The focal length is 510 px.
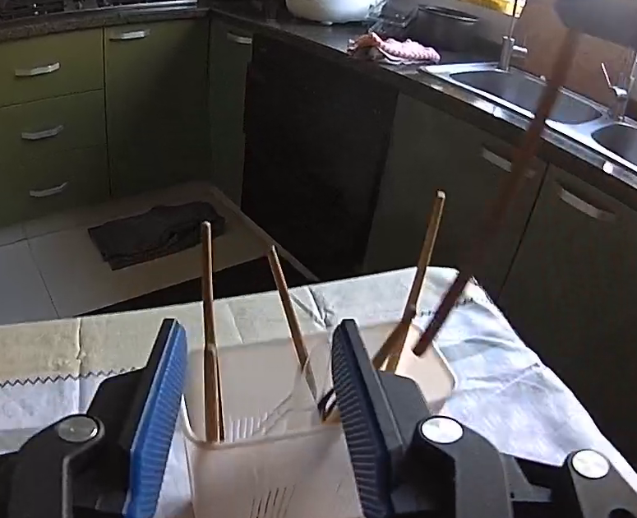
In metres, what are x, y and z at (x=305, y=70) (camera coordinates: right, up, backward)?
(-0.029, 0.515, -1.323)

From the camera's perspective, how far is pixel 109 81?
151.4cm

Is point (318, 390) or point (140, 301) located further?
point (140, 301)

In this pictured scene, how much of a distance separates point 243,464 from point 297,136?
4.267 ft

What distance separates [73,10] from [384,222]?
119.4 cm

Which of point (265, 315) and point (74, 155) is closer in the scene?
point (265, 315)

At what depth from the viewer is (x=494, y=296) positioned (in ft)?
3.532

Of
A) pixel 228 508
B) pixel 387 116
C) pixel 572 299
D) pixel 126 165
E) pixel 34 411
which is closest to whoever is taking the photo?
pixel 228 508

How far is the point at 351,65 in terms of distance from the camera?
1.167 m

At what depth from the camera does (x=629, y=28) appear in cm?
14.5

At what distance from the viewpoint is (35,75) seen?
133.5 cm

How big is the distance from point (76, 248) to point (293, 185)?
818mm

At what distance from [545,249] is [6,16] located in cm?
169.1

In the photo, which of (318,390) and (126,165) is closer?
(318,390)

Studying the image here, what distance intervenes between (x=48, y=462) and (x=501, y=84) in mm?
1412

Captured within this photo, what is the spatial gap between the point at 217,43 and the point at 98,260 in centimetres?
87.1

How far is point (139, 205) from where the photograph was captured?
75.83 inches

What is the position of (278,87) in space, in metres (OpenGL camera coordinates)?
(-0.114, 0.508, -1.441)

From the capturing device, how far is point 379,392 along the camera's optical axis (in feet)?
0.308

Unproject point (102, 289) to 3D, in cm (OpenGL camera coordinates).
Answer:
(-69.6, -10.7, -153.6)

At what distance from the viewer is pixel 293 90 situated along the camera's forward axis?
138.4 cm

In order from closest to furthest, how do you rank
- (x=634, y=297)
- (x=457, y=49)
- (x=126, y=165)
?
(x=634, y=297)
(x=457, y=49)
(x=126, y=165)

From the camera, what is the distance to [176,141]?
1.827 metres
